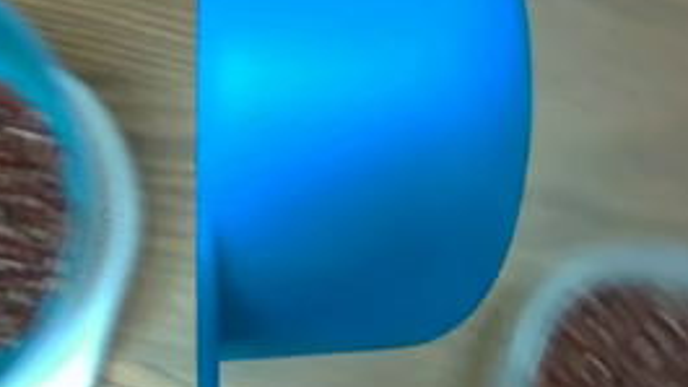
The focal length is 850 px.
[request] Does the camera see the point at column 603, row 263 at a greater distance than the point at column 356, row 372?
[reply] no
[request] I'd like to know the distance between the point at column 144, row 183 and the point at column 632, row 107. Give it in inches.
[reply] 8.3
[request] I want to know how far the point at column 144, row 183 is from the camera. Give it in inches.
[reply] 14.5
[request] I'd like the distance from the camera to the point at column 632, row 107. Give it in inches.
[reply] 14.8
[request] how far away is the point at column 164, row 97 from the camera in this shot
Give it in inches.
[reply] 14.7
[request] is the point at column 115, row 266 closer than 6 inches to the camera
[reply] no
[request] How long would a straight line from the point at column 151, row 76 to the point at column 603, row 263 be? Give it in inches.
[reply] 8.1
[request] What's the depth of the point at column 151, row 76 in this frame? Give it in inches.
[reply] 14.7
